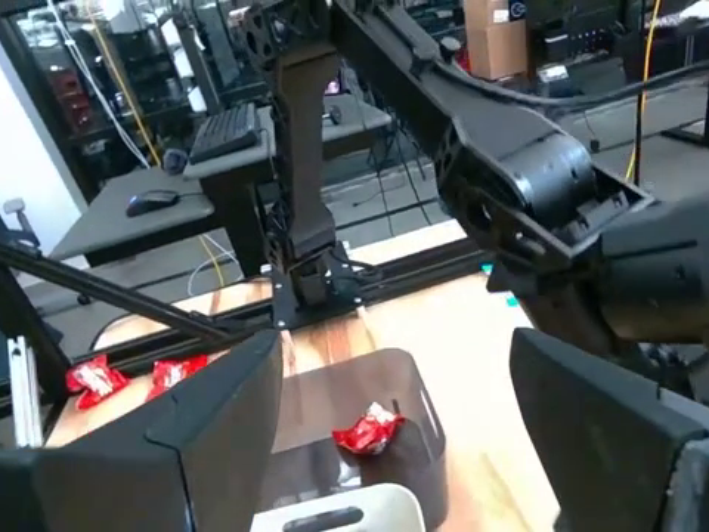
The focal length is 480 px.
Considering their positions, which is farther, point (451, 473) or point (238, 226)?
point (238, 226)

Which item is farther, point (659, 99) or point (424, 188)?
point (659, 99)

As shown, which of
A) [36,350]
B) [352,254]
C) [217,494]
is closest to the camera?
[217,494]

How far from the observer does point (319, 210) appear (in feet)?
1.86

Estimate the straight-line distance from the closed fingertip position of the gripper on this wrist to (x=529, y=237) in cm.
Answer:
16.3

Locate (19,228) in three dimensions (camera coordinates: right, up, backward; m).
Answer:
(-1.980, 0.223, -2.817)

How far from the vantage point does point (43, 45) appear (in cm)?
302.5

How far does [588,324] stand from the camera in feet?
0.79

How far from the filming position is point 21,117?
9.908 ft

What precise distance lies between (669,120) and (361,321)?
3.63 meters

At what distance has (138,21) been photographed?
3.06m

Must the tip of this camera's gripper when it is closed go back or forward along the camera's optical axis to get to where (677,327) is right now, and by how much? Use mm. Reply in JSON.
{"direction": "forward", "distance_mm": 97}

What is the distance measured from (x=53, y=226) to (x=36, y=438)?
319.6 centimetres

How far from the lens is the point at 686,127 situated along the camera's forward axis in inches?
123.33

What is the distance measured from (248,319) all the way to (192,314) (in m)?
0.08

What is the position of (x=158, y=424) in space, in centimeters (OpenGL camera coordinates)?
(-2.6, -2.1, -6.4)

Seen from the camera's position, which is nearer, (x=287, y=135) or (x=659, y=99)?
(x=287, y=135)

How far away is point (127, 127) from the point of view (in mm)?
3310

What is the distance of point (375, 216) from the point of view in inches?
121.19

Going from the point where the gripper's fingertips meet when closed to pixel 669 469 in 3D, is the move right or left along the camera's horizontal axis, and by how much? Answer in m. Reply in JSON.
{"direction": "right", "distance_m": 0.028}

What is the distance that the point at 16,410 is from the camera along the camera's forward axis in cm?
57.1

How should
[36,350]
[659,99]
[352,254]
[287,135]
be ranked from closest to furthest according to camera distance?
[287,135]
[36,350]
[352,254]
[659,99]

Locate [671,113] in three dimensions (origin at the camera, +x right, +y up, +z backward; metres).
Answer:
(2.301, 1.110, -3.423)

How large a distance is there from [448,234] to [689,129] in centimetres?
322.0

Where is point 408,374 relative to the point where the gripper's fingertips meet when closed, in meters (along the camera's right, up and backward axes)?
(0.039, -0.082, -0.333)

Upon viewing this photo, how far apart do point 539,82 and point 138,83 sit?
256.7cm

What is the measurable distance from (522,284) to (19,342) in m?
0.61
